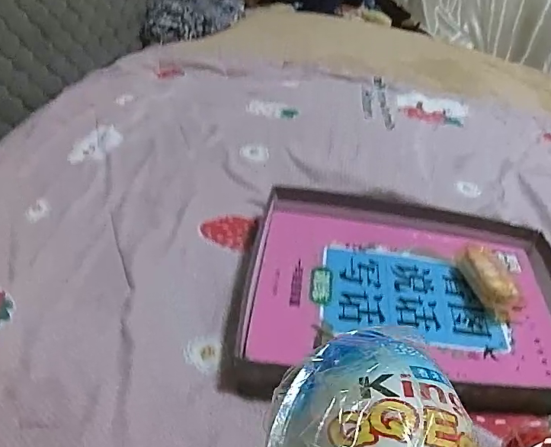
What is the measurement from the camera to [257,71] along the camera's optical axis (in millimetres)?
871

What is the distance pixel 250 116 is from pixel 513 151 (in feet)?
1.386

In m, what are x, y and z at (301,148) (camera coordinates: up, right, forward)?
(0.099, 0.031, 0.612)

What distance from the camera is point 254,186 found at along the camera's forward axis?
53.8 cm

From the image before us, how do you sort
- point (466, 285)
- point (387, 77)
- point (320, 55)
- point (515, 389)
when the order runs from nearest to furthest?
1. point (515, 389)
2. point (466, 285)
3. point (387, 77)
4. point (320, 55)

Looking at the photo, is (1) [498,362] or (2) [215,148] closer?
(1) [498,362]

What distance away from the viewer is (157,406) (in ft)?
0.994

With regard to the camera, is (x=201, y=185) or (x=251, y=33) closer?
(x=201, y=185)

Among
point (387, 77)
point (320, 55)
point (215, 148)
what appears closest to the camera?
point (215, 148)

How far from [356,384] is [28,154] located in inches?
24.20

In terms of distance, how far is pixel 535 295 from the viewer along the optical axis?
42.4 cm

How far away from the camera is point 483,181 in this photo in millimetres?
593

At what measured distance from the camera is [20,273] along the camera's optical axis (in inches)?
15.63

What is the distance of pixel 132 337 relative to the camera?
351 mm

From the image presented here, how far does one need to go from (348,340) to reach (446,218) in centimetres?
41.5

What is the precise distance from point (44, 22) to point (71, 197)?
50.5 centimetres

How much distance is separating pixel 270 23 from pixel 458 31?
134.1 centimetres

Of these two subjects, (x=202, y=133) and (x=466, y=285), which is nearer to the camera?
(x=466, y=285)

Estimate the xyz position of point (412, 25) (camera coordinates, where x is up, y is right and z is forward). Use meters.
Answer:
(0.968, 0.578, 2.033)

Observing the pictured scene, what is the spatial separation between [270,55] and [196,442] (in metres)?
0.913

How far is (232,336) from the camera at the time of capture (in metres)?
0.367

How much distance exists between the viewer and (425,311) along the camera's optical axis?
0.396 metres

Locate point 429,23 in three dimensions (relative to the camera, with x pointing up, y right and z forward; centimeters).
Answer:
(108.3, 71.8, 221.5)
